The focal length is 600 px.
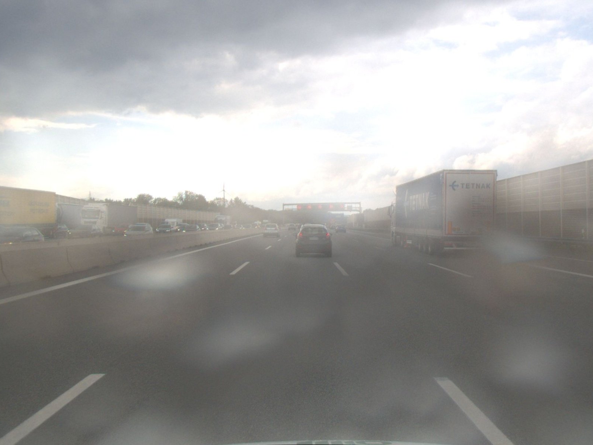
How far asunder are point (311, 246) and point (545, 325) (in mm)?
17230

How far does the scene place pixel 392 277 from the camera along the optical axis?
17.2m

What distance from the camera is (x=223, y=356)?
6.98 m

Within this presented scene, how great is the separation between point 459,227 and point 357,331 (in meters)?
19.4

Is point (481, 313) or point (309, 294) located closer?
point (481, 313)

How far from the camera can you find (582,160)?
40193mm

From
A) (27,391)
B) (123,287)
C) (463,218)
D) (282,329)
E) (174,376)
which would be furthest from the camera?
(463,218)

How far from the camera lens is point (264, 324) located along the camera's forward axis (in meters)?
9.11

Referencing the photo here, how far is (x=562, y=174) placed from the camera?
43.4 meters

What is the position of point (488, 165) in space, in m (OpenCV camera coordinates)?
(8.73, -2.47, 26.95)

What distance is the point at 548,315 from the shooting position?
33.1ft

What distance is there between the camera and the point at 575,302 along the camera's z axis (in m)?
11.8

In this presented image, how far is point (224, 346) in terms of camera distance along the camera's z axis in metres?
7.52

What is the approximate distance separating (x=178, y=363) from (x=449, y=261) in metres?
19.3

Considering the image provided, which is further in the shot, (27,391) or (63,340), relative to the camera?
(63,340)

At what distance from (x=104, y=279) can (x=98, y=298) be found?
172 inches

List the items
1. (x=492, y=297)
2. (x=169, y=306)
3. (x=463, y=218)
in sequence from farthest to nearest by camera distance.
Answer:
(x=463, y=218), (x=492, y=297), (x=169, y=306)

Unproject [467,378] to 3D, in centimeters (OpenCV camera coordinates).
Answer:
(174, 150, 604)

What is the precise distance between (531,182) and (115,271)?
40096 millimetres

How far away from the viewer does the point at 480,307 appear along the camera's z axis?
11.2m

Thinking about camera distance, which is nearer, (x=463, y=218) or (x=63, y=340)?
(x=63, y=340)

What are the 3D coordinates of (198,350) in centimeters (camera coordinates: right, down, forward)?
(-119, 148, 731)

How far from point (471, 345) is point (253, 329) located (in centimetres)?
309
